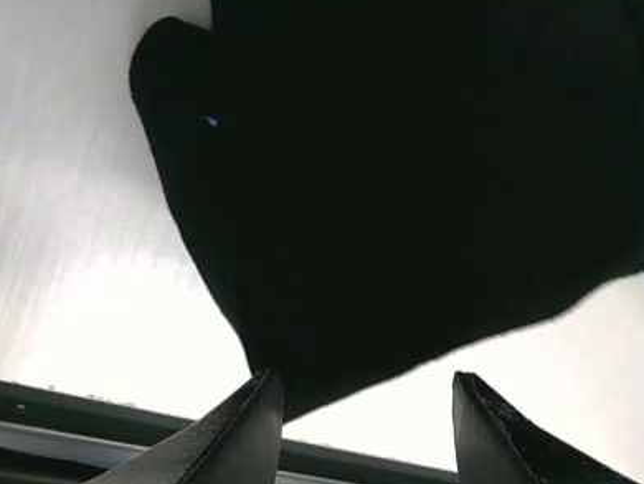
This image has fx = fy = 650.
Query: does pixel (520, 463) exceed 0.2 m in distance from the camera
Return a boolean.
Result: False
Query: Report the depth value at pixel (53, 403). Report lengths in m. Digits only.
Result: 0.206
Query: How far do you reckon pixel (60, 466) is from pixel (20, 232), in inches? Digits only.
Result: 3.9
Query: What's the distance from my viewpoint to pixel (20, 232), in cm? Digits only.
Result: 17.0
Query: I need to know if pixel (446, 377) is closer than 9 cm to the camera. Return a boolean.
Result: False
